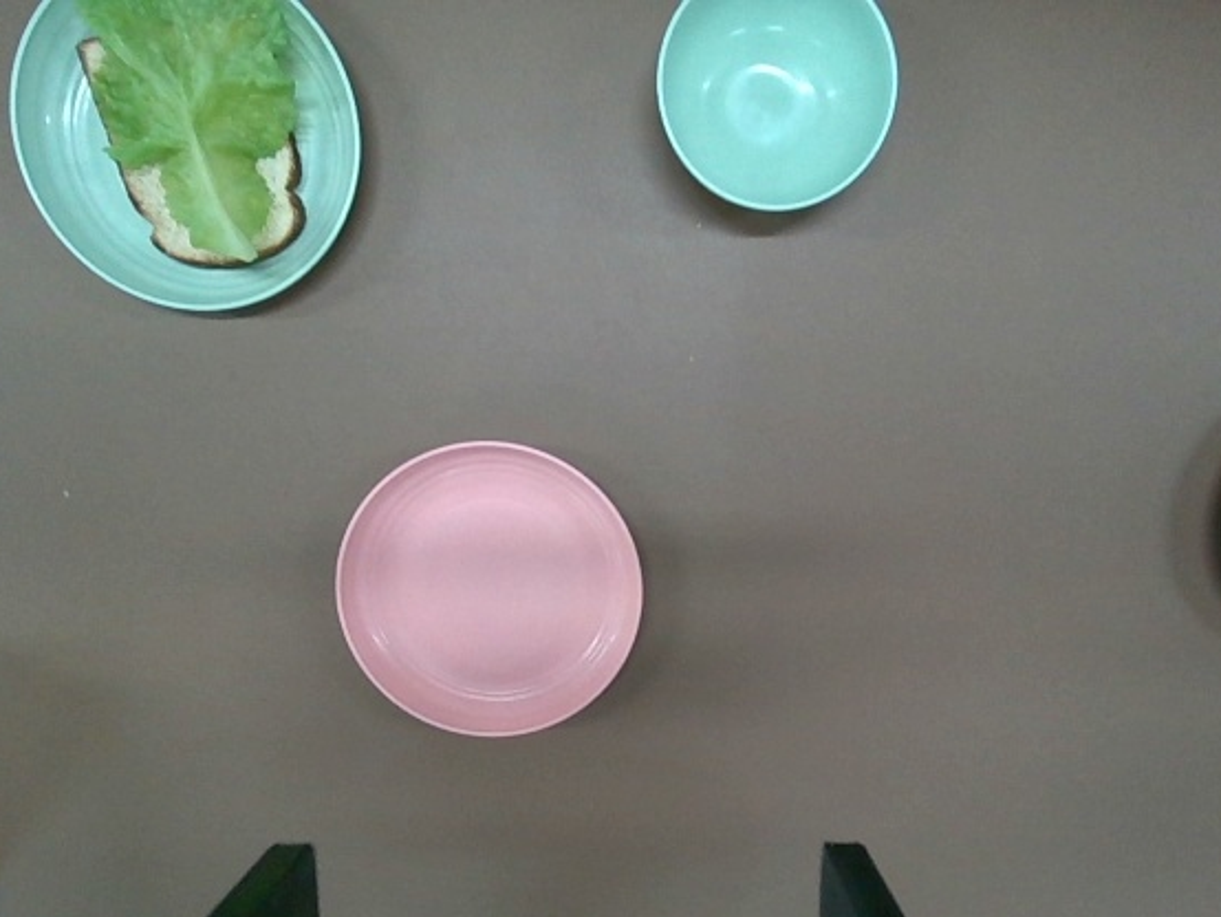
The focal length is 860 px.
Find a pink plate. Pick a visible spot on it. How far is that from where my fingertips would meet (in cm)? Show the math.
Where the fingertips would meet: at (572, 861), depth ≈ 16.4 cm
Pink plate: at (490, 587), depth ≈ 57.7 cm
Ahead = object depth - fingertip depth = 57.7 - 16.4 = 41.3 cm
Right of the fingertips ≈ -8.1 cm
Down from the fingertips ≈ -2.9 cm
Distance = √(ahead² + right² + down²) = √(41.3² + (-8.1)² + (-2.9)²) = 42.2 cm
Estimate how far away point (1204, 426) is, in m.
0.57
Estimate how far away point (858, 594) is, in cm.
58.5
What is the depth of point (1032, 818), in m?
0.62
